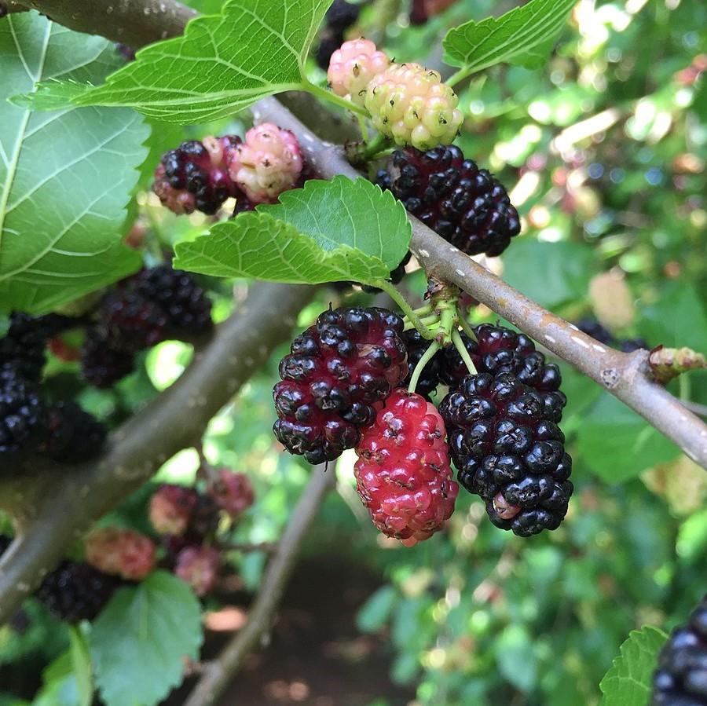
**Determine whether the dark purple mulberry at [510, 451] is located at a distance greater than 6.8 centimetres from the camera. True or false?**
True.

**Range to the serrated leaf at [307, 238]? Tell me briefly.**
Approximately 13.9 centimetres.

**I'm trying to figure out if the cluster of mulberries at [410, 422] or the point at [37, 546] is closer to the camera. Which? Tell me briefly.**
Going with the cluster of mulberries at [410, 422].

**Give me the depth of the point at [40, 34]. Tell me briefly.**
I'd estimate 18.4 centimetres.

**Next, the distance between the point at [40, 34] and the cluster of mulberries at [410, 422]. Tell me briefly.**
Approximately 9.8 centimetres.

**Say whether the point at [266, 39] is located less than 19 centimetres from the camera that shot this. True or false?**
True.

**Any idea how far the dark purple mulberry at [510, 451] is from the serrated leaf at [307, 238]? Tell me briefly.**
Close to 4.1 centimetres.

